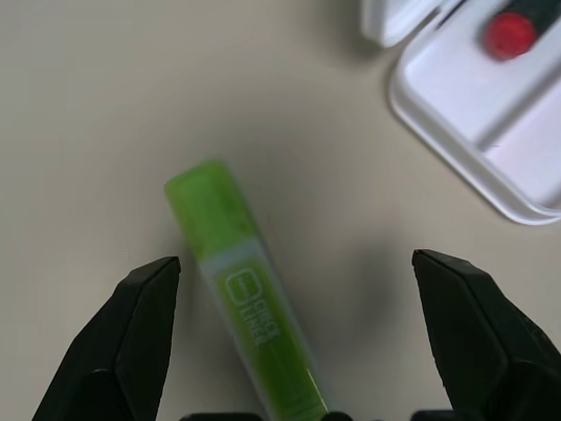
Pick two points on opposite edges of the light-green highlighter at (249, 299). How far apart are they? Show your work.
Physical size ≈ 2.4 cm
Edges: (223, 312), (280, 286)
Size in the image = sqrt((280 - 223)^2 + (312 - 286)^2) = 63 px
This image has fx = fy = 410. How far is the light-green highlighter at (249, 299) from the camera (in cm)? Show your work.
Depth = focal length * physical size / size in the image = 410 * 2.4 / 63 = 15.6 cm
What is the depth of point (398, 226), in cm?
16.2
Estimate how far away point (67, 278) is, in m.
0.171
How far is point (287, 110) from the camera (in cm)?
16.9
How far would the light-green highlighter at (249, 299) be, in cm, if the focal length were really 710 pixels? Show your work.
Depth = focal length * physical size / size in the image = 710 * 2.4 / 63 = 27.0 cm
